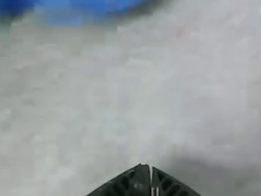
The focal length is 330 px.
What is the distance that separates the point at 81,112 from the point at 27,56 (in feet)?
0.116

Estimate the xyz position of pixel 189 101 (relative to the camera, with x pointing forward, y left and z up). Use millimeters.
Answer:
(156, -28, -2)

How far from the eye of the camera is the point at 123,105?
156 mm

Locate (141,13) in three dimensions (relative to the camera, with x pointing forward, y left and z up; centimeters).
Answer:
(16.4, -0.5, 4.1)

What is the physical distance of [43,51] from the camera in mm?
161

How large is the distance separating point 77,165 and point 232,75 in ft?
0.275

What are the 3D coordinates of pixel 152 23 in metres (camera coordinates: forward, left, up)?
(0.163, -0.011, 0.036)

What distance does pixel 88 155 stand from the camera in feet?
0.497

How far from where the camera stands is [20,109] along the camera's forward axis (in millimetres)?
156

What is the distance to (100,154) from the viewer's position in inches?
5.96

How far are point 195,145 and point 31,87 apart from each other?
79mm

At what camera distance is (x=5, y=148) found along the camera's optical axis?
153 millimetres

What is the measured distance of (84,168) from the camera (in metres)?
0.150

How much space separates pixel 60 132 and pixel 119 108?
0.028 metres

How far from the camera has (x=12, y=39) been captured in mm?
163

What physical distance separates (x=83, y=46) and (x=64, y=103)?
0.028 meters

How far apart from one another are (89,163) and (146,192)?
4.3 centimetres

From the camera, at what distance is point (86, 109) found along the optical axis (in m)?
0.156
